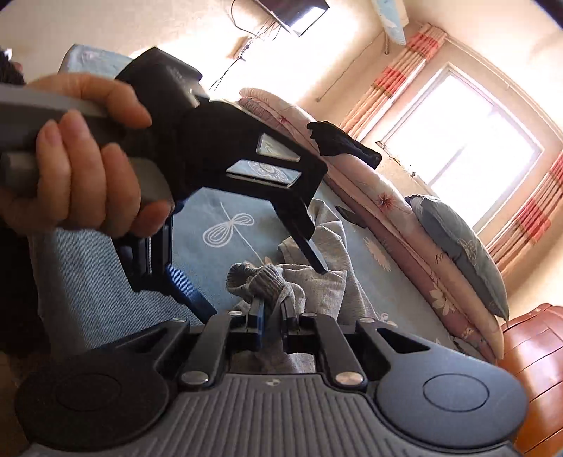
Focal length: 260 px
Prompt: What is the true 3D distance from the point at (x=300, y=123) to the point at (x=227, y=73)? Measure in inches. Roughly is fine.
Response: My estimate is 36 inches.

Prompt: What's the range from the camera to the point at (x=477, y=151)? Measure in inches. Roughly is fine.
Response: Around 75 inches.

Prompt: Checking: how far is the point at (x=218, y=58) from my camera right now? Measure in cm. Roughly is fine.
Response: I'd estimate 148 centimeters.

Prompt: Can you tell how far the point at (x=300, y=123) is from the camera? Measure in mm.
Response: It's roughly 1152 millimeters from the lens.

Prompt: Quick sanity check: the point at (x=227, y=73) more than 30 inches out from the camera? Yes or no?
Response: Yes.

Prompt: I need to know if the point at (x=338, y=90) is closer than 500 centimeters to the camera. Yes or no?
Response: Yes.

